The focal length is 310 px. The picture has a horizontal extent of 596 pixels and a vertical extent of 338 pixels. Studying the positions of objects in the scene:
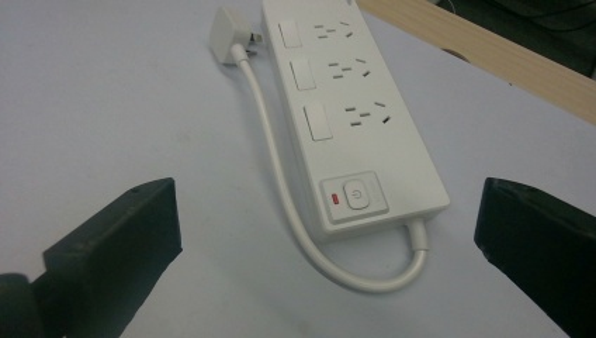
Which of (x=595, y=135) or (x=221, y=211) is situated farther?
(x=595, y=135)

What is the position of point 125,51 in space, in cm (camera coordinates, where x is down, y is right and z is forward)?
(-10.1, -14.8, 26.1)

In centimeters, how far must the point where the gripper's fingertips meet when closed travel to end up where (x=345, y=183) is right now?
8.1

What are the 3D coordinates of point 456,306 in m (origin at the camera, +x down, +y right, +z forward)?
(0.085, 0.098, 0.188)

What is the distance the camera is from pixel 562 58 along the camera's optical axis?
48.86 inches

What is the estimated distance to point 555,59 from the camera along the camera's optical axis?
1.240 metres

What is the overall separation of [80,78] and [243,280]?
0.209 m

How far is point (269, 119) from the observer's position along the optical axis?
0.696ft

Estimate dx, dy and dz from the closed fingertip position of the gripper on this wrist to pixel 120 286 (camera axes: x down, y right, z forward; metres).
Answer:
(0.019, -0.048, -0.046)

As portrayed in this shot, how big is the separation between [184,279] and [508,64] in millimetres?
367

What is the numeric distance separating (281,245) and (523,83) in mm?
296

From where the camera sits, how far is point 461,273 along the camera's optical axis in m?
0.197

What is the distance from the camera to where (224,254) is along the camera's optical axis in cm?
19.1

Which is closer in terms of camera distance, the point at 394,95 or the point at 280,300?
the point at 280,300

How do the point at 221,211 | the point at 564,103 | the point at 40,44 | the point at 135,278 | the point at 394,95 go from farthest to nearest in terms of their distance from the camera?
the point at 564,103, the point at 40,44, the point at 394,95, the point at 221,211, the point at 135,278

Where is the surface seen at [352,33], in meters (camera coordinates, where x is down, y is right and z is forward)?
(-0.114, 0.046, 0.256)

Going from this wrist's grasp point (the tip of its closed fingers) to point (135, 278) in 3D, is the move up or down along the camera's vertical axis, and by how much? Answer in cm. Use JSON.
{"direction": "down", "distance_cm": 1.9}

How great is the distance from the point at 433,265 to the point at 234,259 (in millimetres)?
129

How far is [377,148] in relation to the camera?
0.206 metres

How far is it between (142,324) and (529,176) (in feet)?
0.941

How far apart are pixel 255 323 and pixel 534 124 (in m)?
0.274

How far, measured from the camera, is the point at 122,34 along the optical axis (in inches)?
10.63

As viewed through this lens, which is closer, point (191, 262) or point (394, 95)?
point (191, 262)

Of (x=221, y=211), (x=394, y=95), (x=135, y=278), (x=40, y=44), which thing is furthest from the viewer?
(x=40, y=44)

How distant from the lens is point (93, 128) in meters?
0.224

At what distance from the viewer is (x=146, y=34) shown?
27.2 centimetres

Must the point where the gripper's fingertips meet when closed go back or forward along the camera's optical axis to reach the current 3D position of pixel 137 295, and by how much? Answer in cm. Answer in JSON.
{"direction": "back", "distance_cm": 4.1}
